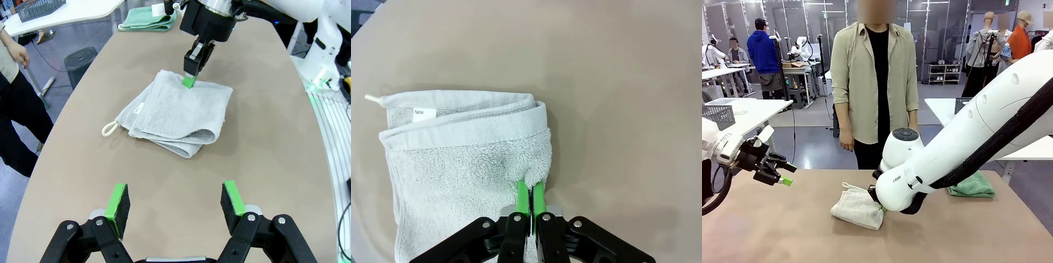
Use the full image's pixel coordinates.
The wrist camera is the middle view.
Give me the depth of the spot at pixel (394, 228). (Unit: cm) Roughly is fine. 24
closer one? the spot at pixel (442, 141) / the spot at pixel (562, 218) spot at pixel (562, 218)
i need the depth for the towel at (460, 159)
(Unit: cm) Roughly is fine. 16
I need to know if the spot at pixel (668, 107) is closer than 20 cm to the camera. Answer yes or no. yes
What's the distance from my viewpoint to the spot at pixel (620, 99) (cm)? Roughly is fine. 14
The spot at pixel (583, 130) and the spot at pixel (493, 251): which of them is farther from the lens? spot at pixel (583, 130)
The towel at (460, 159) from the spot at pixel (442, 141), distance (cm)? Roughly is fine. 2
